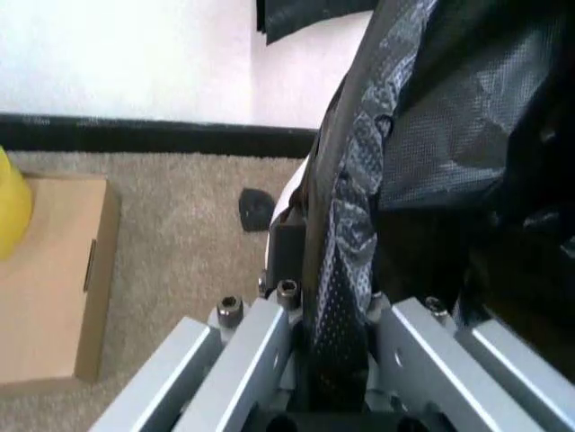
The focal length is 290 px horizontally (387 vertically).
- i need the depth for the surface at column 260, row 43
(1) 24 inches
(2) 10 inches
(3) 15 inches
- 3
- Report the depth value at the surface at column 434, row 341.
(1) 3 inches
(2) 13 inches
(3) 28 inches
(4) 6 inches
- 1
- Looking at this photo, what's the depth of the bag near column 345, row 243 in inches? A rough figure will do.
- 3 inches.
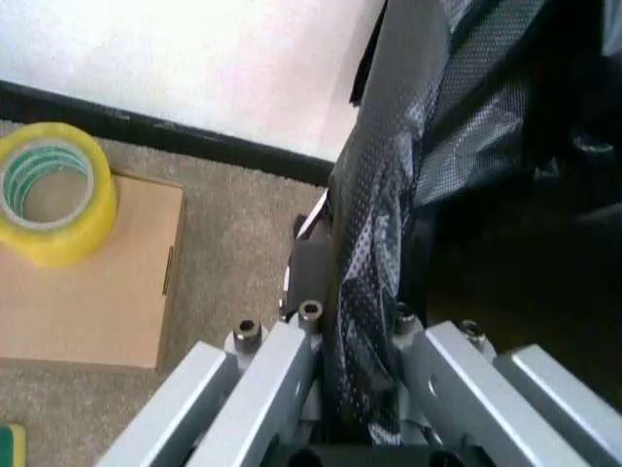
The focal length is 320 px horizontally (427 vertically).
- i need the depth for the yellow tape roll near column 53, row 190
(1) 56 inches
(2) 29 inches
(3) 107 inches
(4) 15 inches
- 4
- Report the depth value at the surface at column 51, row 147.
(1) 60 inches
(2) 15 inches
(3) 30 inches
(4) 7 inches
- 2
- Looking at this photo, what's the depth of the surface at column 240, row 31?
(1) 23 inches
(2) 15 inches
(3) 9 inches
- 2
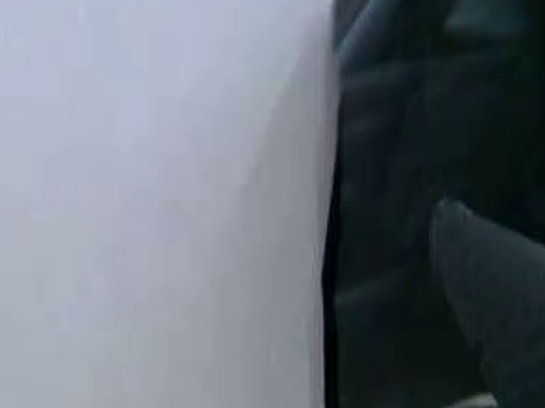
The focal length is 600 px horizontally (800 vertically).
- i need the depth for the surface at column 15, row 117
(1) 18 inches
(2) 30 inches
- 1
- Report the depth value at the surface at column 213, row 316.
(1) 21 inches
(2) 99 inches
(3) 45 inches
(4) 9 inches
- 1
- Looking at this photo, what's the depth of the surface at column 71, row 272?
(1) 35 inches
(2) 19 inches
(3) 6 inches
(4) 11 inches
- 2
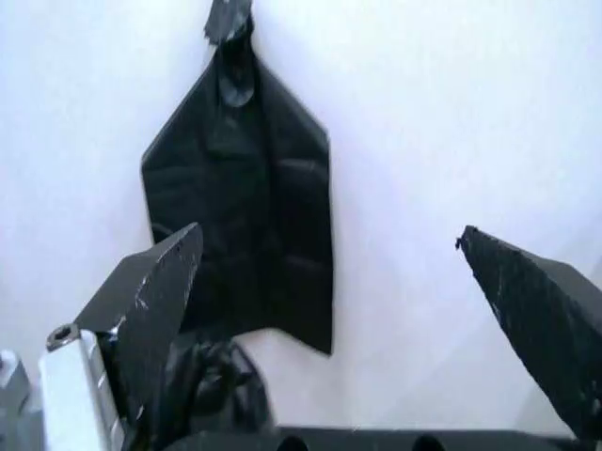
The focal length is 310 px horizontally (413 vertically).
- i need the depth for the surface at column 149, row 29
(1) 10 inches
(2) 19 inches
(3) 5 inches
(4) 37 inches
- 2
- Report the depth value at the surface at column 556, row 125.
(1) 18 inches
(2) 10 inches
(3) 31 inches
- 1
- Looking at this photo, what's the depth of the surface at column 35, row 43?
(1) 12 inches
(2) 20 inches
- 2
